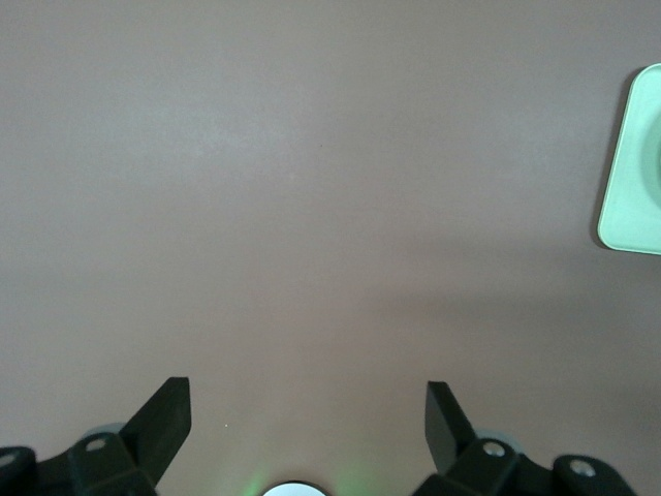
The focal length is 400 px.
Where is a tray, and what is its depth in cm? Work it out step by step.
Position in the image: (630, 175)
Edge pixels: (628, 92), (628, 251)
Size in pixels = 251 − 92 = 159 px
Real size ≈ 23.1 cm
Distance from the camera = focal length × real size ÷ size in pixels = 400 × 23.1 ÷ 159 = 58.1 cm
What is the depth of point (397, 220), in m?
0.613
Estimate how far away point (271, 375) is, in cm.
66.2
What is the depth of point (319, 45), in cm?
57.5
